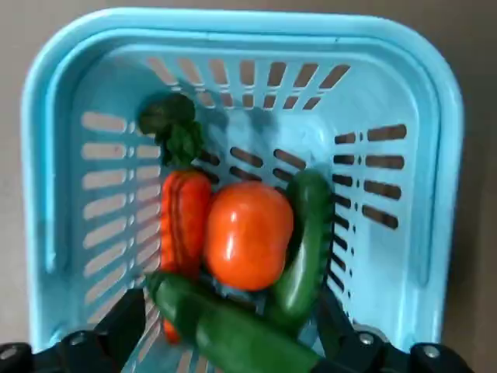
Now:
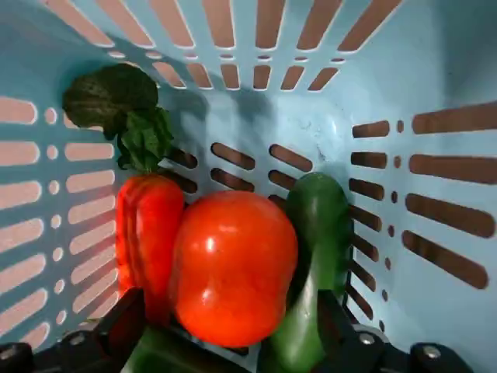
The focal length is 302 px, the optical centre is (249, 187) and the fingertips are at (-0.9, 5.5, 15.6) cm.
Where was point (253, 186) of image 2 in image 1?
[261, 180]
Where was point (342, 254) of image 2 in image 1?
[326, 228]
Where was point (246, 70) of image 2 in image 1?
[259, 97]
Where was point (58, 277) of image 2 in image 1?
[131, 235]
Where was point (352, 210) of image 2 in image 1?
[334, 196]
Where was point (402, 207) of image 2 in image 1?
[362, 190]
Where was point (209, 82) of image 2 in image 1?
[232, 104]
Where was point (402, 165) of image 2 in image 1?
[362, 162]
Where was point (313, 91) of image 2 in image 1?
[306, 110]
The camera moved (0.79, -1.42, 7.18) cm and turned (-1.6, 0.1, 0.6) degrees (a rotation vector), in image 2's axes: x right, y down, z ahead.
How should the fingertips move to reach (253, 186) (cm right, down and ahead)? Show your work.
Same point in image 1: (261, 180)
Lens distortion: small
Corrected for the turn = (261, 180) rotated by (1.6, -0.1, -0.6) degrees = (260, 171)
Shift in y = 171 - 186 = -15 px
Pixels from centre = 171 - 187 = -16 px
Depth = (focal length * move down - pixels from centre * move ahead) / shift = (302 * (-1.42) - (-16) * 7.18) / (-15) = (-428.84 - (-114.88)) / (-15) = -313.96 / (-15) = 20.9 cm
Right of the camera = (x - centre x) * depth / focal length = (253 - 249) * 20.9 / 302 = 0.3 cm
Down from the camera = (y - centre y) * depth / focal length = (186 - 187) * 20.9 / 302 = -0.1 cm
Offset = (right, down, depth) - fingertips = (0.3, -0.1, 20.9) - (-0.9, 5.5, 15.6) = (1.2, -5.6, 5.3) cm
Between the fingers? no
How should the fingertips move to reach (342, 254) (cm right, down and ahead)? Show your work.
Same point in image 1: (326, 228)
Lens distortion: small
Corrected for the turn = (326, 228) rotated by (1.6, -0.1, -0.6) degrees = (326, 219)
Shift in y = 219 - 254 = -35 px
Pixels from centre = 219 - 187 = 32 px
Depth = (focal length * move down - pixels from centre * move ahead) / shift = (302 * (-1.42) - 32 * 7.18) / (-35) = (-428.84 - 229.76) / (-35) = -658.6 / (-35) = 18.8 cm
Right of the camera = (x - centre x) * depth / focal length = (342 - 249) * 18.8 / 302 = 5.8 cm
Down from the camera = (y - centre y) * depth / focal length = (254 - 187) * 18.8 / 302 = 4.2 cm
Offset = (right, down, depth) - fingertips = (5.8, 4.2, 18.8) - (-0.9, 5.5, 15.6) = (6.7, -1.3, 3.2) cm
Between the fingers? no
